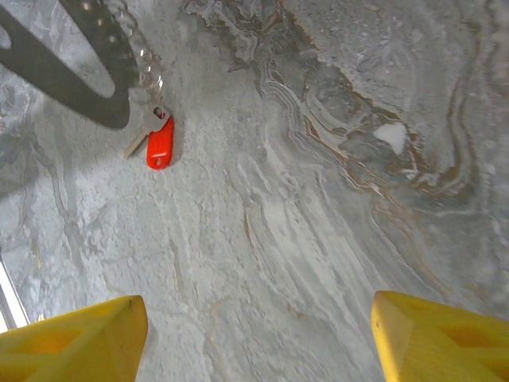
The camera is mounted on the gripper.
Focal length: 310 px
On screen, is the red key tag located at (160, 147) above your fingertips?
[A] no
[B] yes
B
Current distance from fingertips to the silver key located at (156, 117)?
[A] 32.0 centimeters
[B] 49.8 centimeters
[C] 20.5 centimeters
C
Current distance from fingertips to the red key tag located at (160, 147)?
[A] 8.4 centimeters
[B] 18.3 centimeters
B
